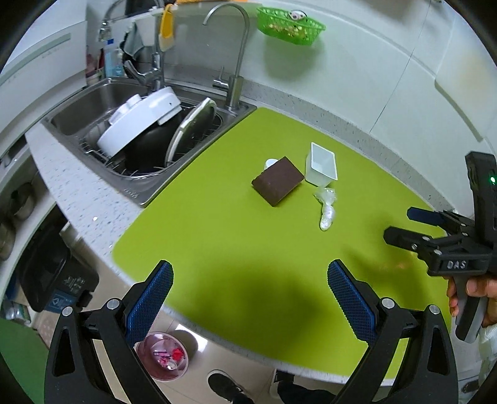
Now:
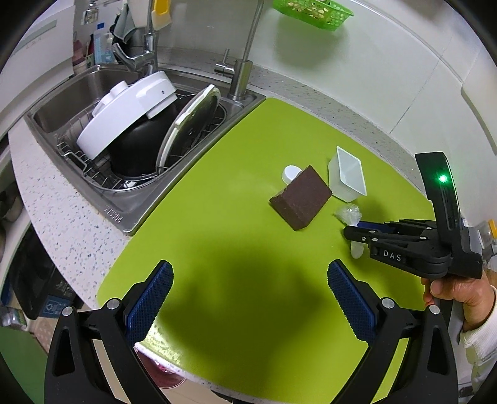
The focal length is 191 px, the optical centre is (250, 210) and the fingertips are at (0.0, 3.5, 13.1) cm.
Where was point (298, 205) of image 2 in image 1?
[273, 184]
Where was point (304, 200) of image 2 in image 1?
[278, 181]
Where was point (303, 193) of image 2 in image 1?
[277, 175]
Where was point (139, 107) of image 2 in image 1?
[151, 116]
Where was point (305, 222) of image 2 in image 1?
[279, 197]
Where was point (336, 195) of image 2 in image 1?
[311, 181]
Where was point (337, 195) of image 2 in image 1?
[311, 181]
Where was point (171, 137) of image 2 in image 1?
[177, 139]
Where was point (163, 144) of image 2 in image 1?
[170, 144]
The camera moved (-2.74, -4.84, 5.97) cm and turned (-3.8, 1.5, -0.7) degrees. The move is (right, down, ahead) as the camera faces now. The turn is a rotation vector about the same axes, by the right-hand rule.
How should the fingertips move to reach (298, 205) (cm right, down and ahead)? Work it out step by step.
In image 1: (273, 184)
Lens distortion: small
Without the rotation = (273, 184) rotated by (3.8, -1.5, 0.7) degrees = (269, 171)
Parallax in y = 171 - 205 = -34 px
Pixels from centre = 171 - 210 = -39 px
Depth = (focal length * move down - pixels from centre * move ahead) / parallax = (191 * (-4.84) - (-39) * 5.97) / (-34) = (-924.44 - (-232.83)) / (-34) = -691.61 / (-34) = 20.3 cm
Right of the camera = (x - centre x) * depth / focal length = (298 - 250) * 20.3 / 191 = 5.1 cm
Down from the camera = (y - centre y) * depth / focal length = (205 - 210) * 20.3 / 191 = -0.5 cm
Offset = (right, down, depth) - fingertips = (5.1, -0.5, 20.3) - (0.0, 3.5, 13.1) = (5.1, -4.0, 7.2) cm
Is that point where the fingertips would close? no
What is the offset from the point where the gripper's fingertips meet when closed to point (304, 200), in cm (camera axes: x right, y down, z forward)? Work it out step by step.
In image 1: (278, 181)
Lens distortion: small
Without the rotation = (278, 181) rotated by (3.8, -1.5, 0.7) degrees = (274, 168)
Parallax in y = 168 - 200 = -32 px
Pixels from centre = 168 - 210 = -42 px
Depth = (focal length * move down - pixels from centre * move ahead) / parallax = (191 * (-4.84) - (-42) * 5.97) / (-32) = (-924.44 - (-250.74)) / (-32) = -673.7 / (-32) = 21.1 cm
Right of the camera: about 6.1 cm
Down from the camera: about -1.1 cm
Offset = (right, down, depth) - fingertips = (6.1, -1.1, 21.1) - (0.0, 3.5, 13.1) = (6.1, -4.6, 8.0) cm
Is that point where the fingertips would close? no
